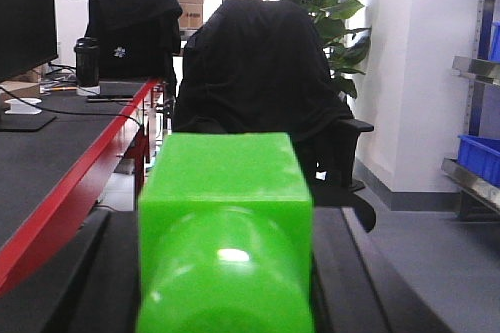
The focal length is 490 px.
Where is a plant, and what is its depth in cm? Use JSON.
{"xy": [329, 3], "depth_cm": 295.3}
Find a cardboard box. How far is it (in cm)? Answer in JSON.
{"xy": [22, 88], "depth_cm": 167.5}
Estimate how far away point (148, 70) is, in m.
2.235
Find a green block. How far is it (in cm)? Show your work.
Pixel: (226, 202)
Edges: (140, 248), (310, 248)
Size in pixels = 310 - 140 = 170 px
True size ~ 2.9 cm
Distance = focal length * true size / size in pixels = 490 * 2.9 / 170 = 8.4 cm
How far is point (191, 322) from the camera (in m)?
0.073
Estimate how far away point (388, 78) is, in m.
2.734
